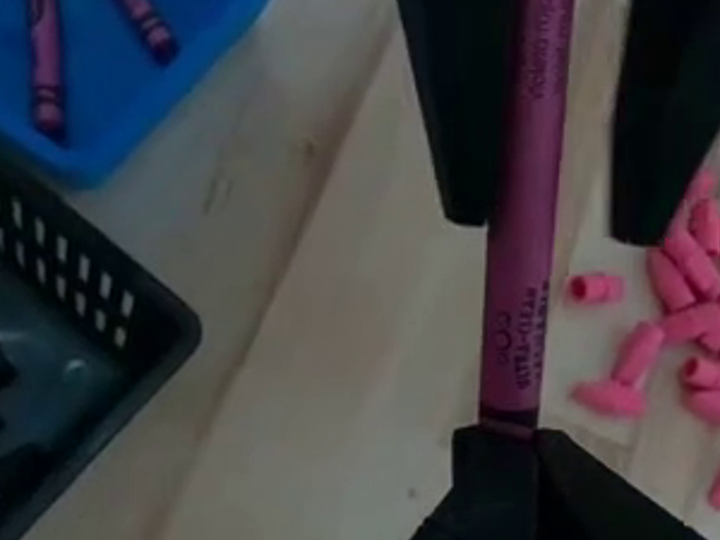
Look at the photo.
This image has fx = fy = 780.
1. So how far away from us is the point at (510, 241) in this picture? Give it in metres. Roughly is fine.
0.09 m.
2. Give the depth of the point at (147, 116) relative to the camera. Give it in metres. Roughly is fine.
0.20 m.
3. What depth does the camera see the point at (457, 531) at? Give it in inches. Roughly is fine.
3 in.
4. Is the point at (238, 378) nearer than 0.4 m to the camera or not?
Yep.
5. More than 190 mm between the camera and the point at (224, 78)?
Yep.
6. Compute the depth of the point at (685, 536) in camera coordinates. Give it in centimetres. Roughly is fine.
7 cm.
